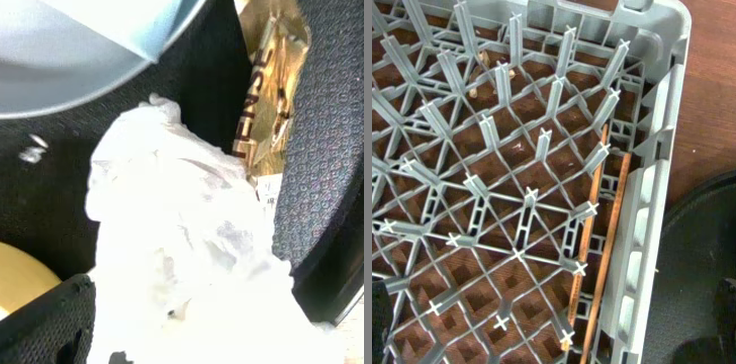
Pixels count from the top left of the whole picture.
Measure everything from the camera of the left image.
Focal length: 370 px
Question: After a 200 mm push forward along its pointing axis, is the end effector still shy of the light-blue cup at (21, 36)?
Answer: no

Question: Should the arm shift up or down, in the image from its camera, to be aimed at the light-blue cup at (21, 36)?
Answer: up

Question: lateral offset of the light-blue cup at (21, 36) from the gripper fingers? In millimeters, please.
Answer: left by 86 mm

